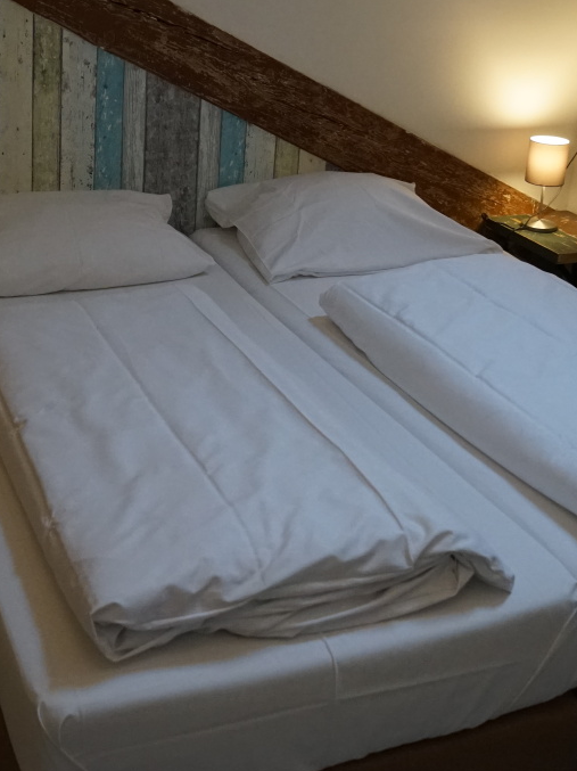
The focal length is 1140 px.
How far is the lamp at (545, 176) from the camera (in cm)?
388.3
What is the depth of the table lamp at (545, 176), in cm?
388.3
